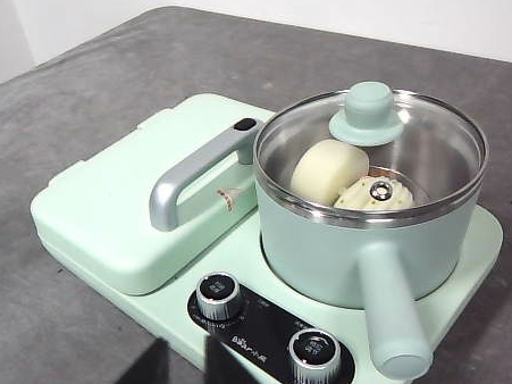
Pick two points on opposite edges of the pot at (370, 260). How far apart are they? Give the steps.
Real size ≈ 14.6 cm
Edges: (257, 194), (459, 251)
Size in the image = √((459 − 257)² + (251 − 194)²) = 210 px
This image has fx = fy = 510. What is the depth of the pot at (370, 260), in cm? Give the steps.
Depth = focal length × real size ÷ size in the image = 510 × 14.6 ÷ 210 = 35.5 cm
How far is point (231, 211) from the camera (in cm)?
44.5
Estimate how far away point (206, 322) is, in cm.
38.2
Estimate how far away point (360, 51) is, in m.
0.787
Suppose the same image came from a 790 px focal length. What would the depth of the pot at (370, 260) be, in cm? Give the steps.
Depth = focal length × real size ÷ size in the image = 790 × 14.6 ÷ 210 = 54.9 cm
